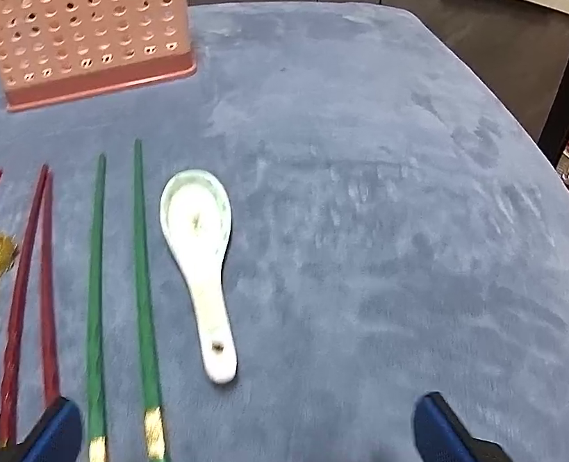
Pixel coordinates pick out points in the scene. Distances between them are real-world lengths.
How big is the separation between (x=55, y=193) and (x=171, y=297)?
0.12 meters

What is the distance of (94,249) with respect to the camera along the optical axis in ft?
0.73

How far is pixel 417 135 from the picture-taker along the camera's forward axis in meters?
0.31

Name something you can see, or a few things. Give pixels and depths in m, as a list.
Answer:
- white ceramic soup spoon [203,262]: 0.210 m
- pink perforated utensil holder [87,26]: 0.303 m
- dark red chopsticks [20,303]: 0.197 m

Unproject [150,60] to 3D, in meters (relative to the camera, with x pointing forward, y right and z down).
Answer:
(0.347, -0.114, -0.153)

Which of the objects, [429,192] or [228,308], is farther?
[429,192]

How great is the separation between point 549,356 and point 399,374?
0.287ft

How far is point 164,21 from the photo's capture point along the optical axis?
0.32 metres

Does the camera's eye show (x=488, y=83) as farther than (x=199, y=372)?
Yes

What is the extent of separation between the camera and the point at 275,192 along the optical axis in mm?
260

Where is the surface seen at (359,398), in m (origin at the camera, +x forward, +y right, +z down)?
(0.174, 0.033, 0.071)

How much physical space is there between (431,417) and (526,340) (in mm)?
128

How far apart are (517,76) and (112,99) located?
897 millimetres

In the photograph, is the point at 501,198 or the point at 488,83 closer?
the point at 501,198

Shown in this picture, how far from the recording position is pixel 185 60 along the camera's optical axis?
36.0cm

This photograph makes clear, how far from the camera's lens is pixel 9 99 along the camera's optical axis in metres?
0.34

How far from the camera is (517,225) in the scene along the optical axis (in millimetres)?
251

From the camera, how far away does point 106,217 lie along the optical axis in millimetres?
245
